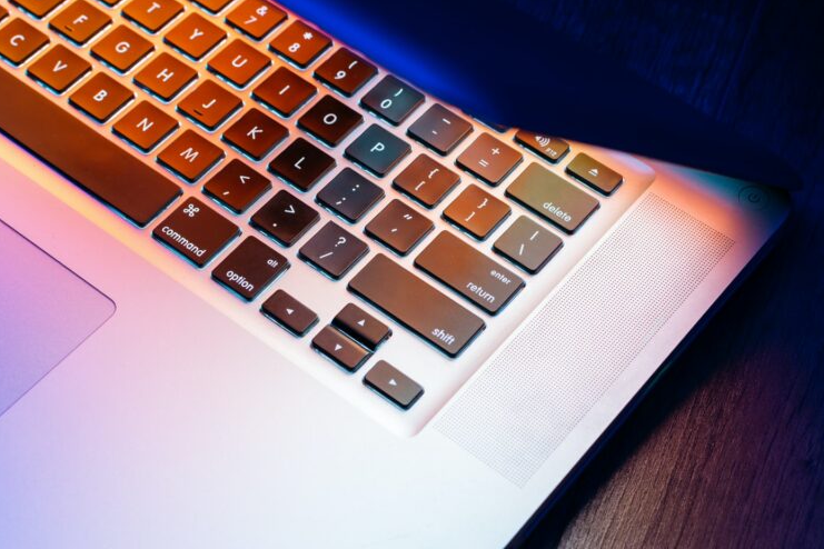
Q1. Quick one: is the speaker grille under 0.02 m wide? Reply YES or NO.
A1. NO

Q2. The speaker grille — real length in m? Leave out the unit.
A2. 0.105

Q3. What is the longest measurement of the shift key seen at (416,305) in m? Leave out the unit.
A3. 0.044

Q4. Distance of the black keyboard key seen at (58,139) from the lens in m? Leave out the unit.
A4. 0.615

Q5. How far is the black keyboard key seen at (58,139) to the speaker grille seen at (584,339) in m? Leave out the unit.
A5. 0.204

